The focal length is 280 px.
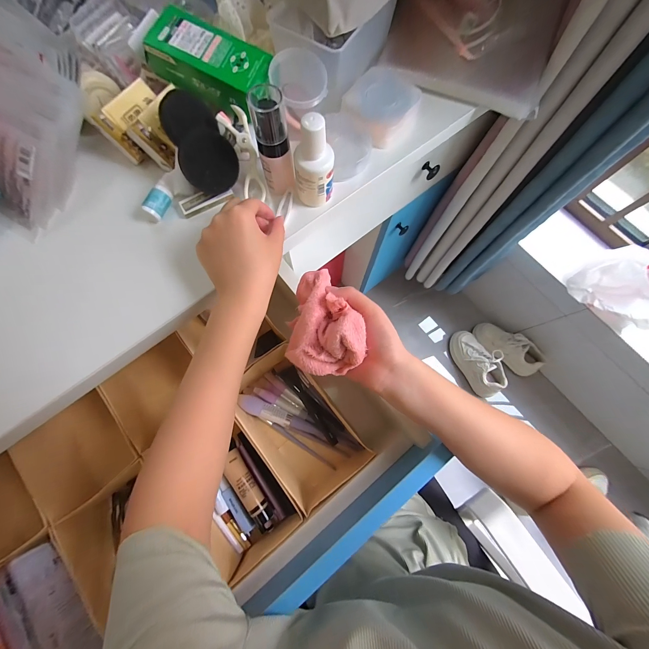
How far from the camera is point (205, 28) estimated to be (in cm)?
29.6

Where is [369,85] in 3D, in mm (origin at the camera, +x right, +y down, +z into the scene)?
(56, -298, 344)

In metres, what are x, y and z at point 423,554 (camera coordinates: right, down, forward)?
(0.150, 0.349, 0.417)

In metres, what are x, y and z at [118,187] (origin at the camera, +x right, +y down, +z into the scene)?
(-0.267, -0.177, 0.356)

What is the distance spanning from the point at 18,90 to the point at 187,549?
0.48 metres

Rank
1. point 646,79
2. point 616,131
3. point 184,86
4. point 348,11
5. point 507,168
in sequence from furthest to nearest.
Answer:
1. point 507,168
2. point 616,131
3. point 646,79
4. point 184,86
5. point 348,11

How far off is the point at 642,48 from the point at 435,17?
253 mm

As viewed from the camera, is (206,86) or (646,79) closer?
(206,86)

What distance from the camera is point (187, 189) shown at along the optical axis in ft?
1.05

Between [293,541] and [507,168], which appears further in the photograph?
[507,168]

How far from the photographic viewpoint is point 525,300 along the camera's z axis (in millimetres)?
899

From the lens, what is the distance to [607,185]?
0.85m

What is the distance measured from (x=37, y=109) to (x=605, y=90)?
69.5 centimetres

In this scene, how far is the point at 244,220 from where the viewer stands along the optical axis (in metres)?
0.25

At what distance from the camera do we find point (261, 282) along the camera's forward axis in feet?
0.86

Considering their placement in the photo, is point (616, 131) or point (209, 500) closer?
point (209, 500)

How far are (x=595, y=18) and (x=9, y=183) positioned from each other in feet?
2.22

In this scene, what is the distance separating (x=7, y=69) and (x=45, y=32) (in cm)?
5.8

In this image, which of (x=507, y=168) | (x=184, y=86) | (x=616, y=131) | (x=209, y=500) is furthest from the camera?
(x=507, y=168)

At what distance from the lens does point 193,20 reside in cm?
29.5

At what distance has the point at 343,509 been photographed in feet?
1.07

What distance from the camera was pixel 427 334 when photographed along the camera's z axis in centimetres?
216.3

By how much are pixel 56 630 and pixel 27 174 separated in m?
0.48
